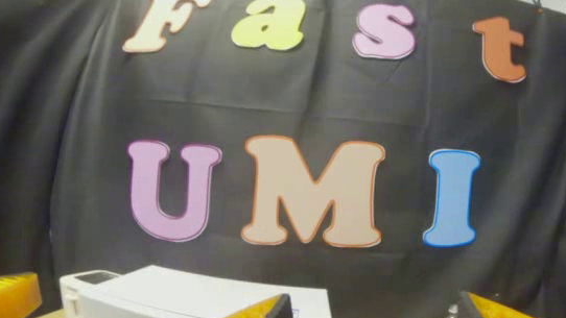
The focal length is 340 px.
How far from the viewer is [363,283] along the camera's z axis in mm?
812

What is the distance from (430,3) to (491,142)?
0.569m

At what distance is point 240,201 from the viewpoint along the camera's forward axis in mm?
875

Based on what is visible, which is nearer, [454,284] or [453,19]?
[454,284]

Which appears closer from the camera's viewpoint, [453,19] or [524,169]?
[524,169]

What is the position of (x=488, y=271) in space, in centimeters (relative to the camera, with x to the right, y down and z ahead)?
(56.6, 38.0, 77.6)

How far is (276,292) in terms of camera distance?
63.6 centimetres

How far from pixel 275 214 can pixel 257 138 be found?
0.231 metres

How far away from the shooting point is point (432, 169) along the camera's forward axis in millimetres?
841

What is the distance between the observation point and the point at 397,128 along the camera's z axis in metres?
0.867

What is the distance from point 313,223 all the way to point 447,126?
48.2 cm

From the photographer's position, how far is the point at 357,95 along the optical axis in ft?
2.930

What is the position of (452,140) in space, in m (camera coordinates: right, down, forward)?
(0.470, -0.061, 0.845)

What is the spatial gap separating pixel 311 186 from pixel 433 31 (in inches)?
26.13

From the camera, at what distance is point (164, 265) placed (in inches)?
34.16

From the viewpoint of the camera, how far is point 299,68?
3.028 feet
